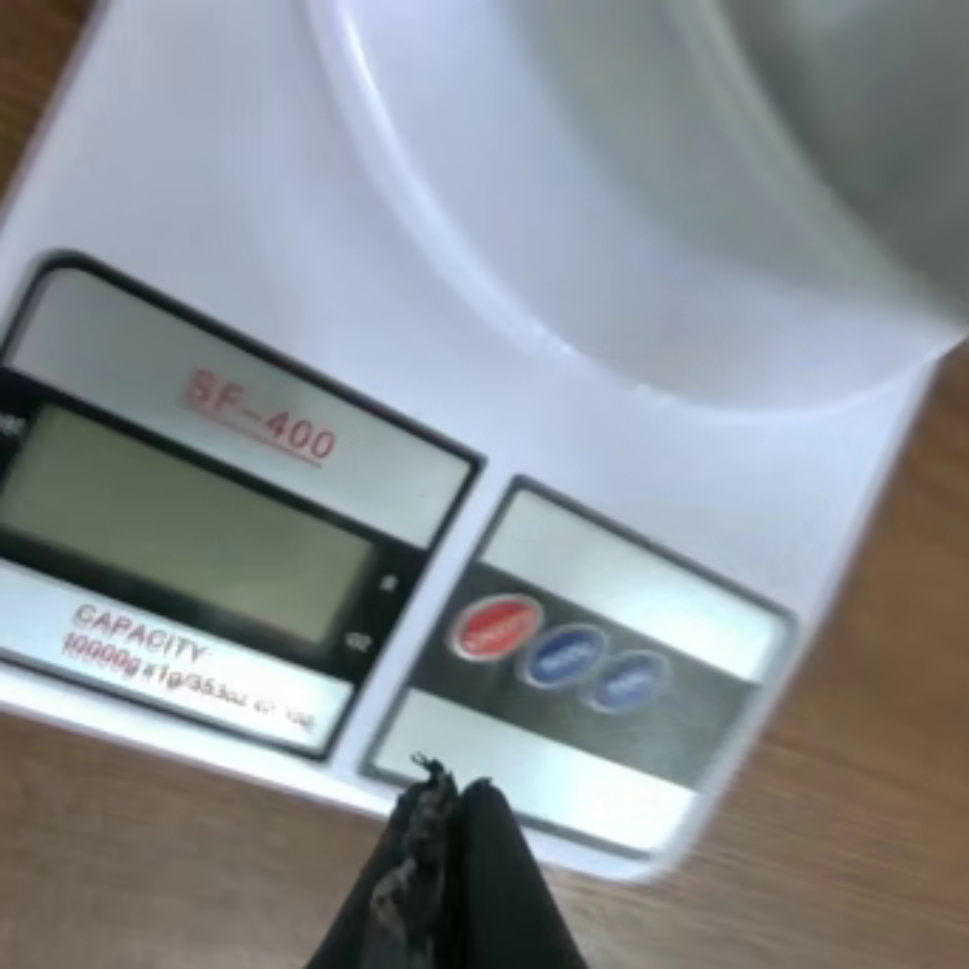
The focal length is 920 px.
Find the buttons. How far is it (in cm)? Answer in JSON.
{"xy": [552, 651], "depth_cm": 15.9}
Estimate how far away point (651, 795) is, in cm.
17.5
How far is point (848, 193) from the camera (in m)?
0.137
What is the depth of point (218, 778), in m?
0.159
